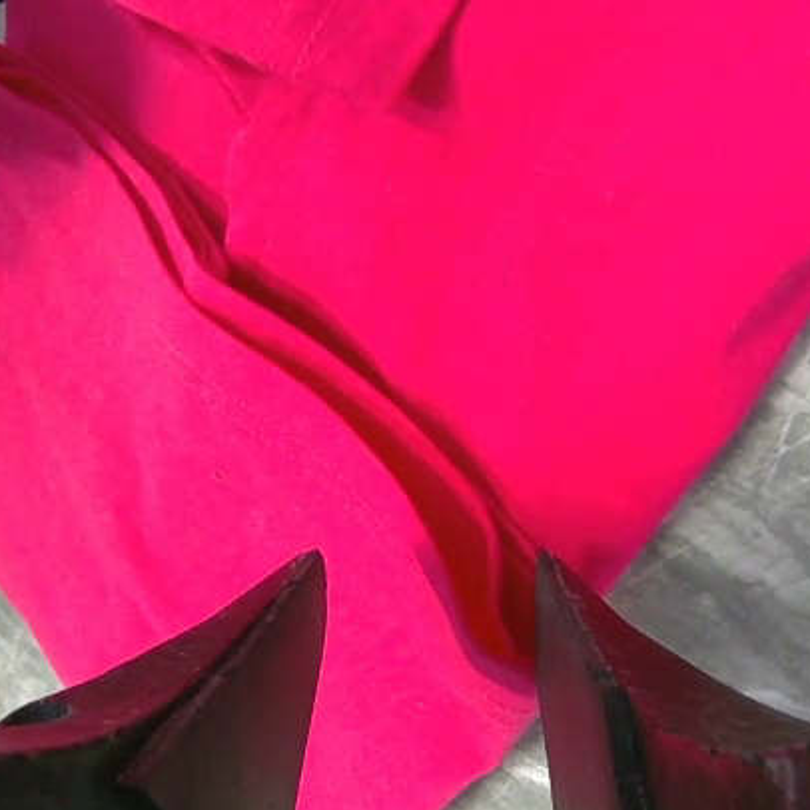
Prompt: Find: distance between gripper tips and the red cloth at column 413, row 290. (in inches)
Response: roughly 2 in

